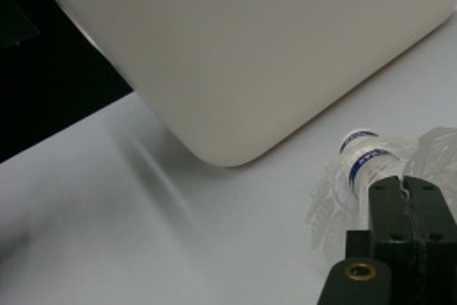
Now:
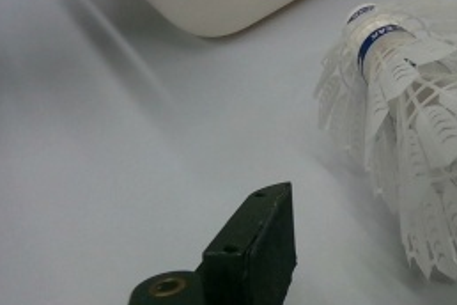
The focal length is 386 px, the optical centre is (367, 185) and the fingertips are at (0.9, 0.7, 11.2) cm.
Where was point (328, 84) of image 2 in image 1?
[322, 206]
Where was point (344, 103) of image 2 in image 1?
[338, 220]
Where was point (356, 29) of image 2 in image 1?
[347, 154]
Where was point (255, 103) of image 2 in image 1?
[267, 223]
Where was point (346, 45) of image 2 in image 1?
[338, 168]
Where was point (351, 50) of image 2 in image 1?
[343, 173]
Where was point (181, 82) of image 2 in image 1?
[207, 209]
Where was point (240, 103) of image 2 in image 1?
[254, 224]
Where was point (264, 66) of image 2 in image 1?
[276, 188]
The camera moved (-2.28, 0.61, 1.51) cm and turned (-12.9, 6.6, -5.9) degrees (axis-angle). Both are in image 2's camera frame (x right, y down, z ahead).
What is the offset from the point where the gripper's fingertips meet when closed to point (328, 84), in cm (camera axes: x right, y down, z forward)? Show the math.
Match in image 1: (322, 206)
Lens distortion: small
Without the rotation = (322, 206) rotated by (12.9, -6.6, 5.9) degrees = (278, 111)
Parallax in x = 278 − 328 = -50 px
Pixels from centre = 278 − 367 = -89 px
Depth = (focal length × move right − pixels from centre × move ahead) ÷ parallax = (386 × (-2.28) − (-89) × 1.51) ÷ (-50) = (-880.08 − (-134.39)) ÷ (-50) = -745.69 ÷ (-50) = 14.9 cm
Right of the camera = (x − centre x) × depth ÷ focal length = (328 − 367) × 14.9 ÷ 386 = -1.5 cm
Down from the camera = (y − centre y) × depth ÷ focal length = (84 − 185) × 14.9 ÷ 386 = -3.9 cm
From the fingertips = (right, down, depth) − fingertips = (-1.5, -3.9, 14.9) − (0.9, 0.7, 11.2) = (-2.4, -4.6, 3.7) cm
Would closing now pinch that exact spot? no
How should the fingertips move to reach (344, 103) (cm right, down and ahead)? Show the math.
Match in image 1: (338, 220)
Lens distortion: small
Without the rotation = (338, 220) rotated by (12.9, -6.6, 5.9) degrees = (293, 127)
Parallax in x = 293 − 344 = -51 px
Pixels from centre = 293 − 367 = -74 px
Depth = (focal length × move right − pixels from centre × move ahead) ÷ parallax = (386 × (-2.28) − (-74) × 1.51) ÷ (-51) = (-880.08 − (-111.74)) ÷ (-51) = -768.34 ÷ (-51) = 15.1 cm
Right of the camera = (x − centre x) × depth ÷ focal length = (344 − 367) × 15.1 ÷ 386 = -0.9 cm
Down from the camera = (y − centre y) × depth ÷ focal length = (103 − 185) × 15.1 ÷ 386 = -3.2 cm
From the fingertips = (right, down, depth) − fingertips = (-0.9, -3.2, 15.1) − (0.9, 0.7, 11.2) = (-1.8, -3.9, 3.9) cm
Would closing now pinch that exact spot? no
